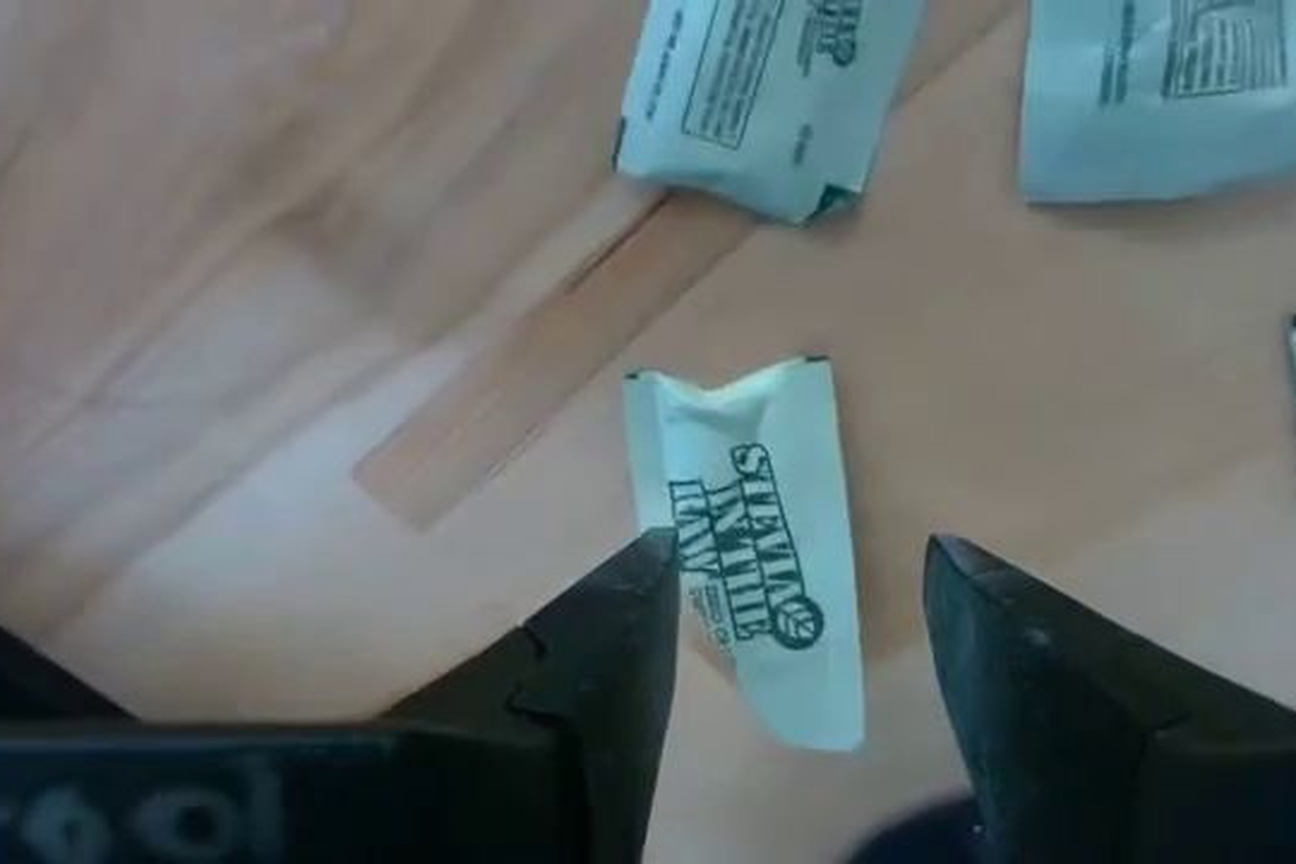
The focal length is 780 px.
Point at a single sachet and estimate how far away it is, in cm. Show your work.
Position in the image: (762, 550)
Edges: (729, 386), (762, 722)
Size in pixels = √((762 - 729)² + (722 - 386)²) = 338 px
Real size ≈ 5.6 cm
Depth = focal length · real size / size in pixels = 780 · 5.6 / 338 = 12.9 cm
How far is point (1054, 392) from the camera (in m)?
0.118
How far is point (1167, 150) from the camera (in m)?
0.100
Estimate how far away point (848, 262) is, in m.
0.111
